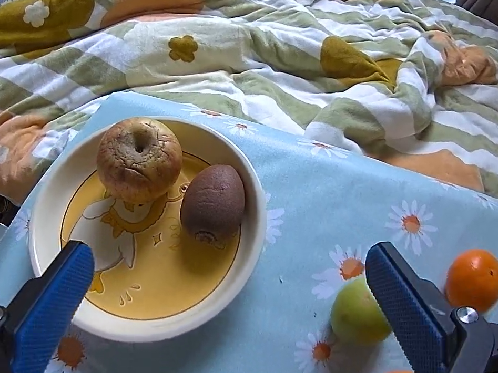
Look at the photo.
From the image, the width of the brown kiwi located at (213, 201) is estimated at 0.05 metres.
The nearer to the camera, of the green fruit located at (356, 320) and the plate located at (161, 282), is the green fruit.
